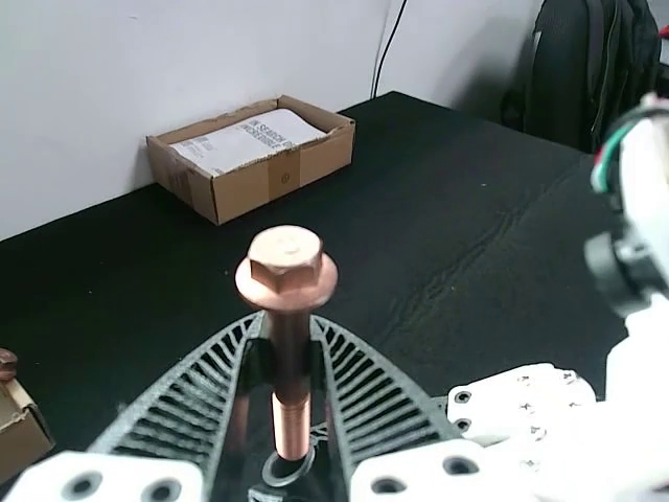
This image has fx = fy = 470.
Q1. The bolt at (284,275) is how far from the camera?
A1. Close to 9.3 cm.

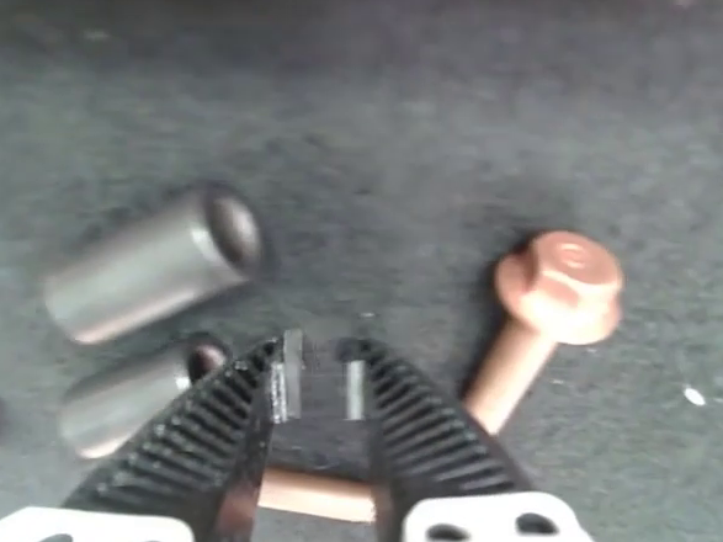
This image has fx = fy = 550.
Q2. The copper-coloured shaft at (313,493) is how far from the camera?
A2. Close to 14.5 cm.

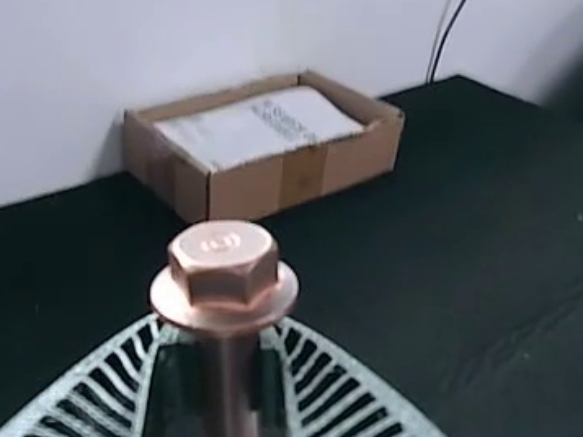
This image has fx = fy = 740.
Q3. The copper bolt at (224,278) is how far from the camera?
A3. Close to 11.4 cm.

